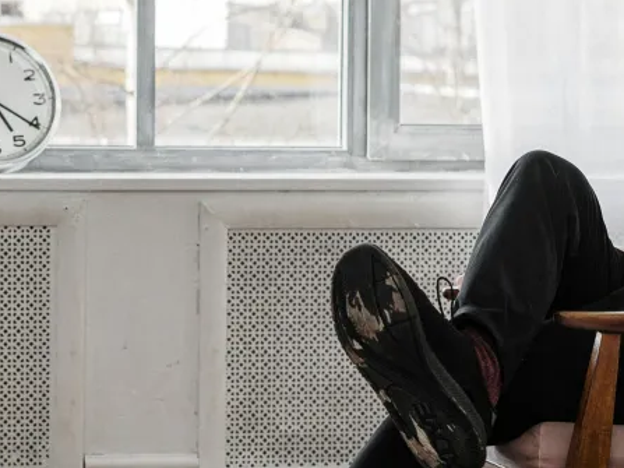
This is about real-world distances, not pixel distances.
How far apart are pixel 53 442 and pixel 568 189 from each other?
5.67 ft

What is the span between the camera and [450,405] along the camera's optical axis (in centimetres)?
213

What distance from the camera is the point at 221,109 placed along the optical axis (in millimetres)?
4165

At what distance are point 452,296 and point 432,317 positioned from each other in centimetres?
33

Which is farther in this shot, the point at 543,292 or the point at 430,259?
the point at 430,259

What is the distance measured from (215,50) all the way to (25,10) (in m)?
0.45

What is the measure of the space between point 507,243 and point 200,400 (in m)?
1.67

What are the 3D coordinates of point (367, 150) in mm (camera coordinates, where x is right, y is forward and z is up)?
(130, 4207, 196)

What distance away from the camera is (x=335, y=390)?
4.00 metres

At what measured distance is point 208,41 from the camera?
4145 millimetres

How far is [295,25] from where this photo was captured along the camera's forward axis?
420 cm

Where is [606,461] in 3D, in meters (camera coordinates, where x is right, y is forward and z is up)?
(0.37, 2.29, -0.29)

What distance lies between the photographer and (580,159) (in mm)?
3894

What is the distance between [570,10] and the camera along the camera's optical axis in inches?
153

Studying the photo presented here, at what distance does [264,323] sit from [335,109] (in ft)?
1.98

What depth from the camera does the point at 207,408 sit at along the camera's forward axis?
389cm

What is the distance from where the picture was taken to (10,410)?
3.79m

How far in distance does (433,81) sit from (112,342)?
1.03m

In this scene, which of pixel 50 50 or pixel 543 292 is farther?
pixel 50 50

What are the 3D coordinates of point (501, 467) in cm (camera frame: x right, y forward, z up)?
(25, 236, -31)

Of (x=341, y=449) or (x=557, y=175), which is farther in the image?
(x=341, y=449)
